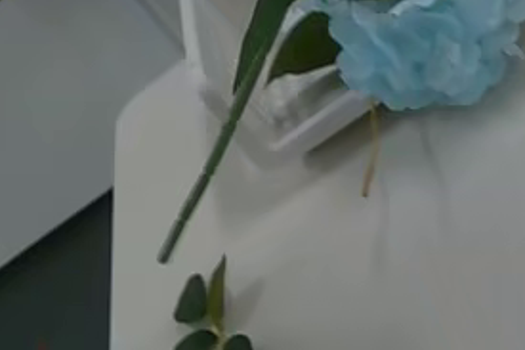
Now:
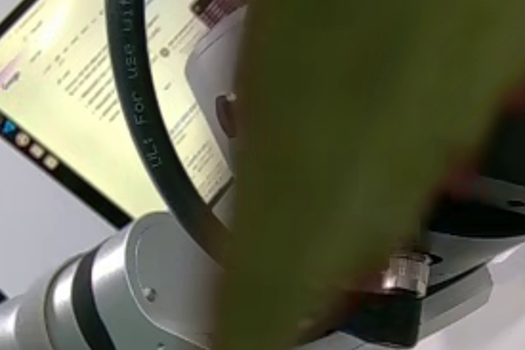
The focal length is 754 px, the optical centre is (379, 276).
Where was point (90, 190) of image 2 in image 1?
out of view
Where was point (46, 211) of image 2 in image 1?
out of view
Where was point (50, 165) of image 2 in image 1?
out of view
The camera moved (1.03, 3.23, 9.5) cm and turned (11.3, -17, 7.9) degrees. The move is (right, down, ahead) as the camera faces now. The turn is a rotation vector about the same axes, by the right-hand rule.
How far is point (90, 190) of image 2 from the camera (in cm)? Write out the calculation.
Match in image 1: out of view, so can't triangulate
Depth ≈ 182.1 cm
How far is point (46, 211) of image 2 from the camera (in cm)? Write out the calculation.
Match in image 1: out of view, so can't triangulate
Depth ≈ 237.4 cm
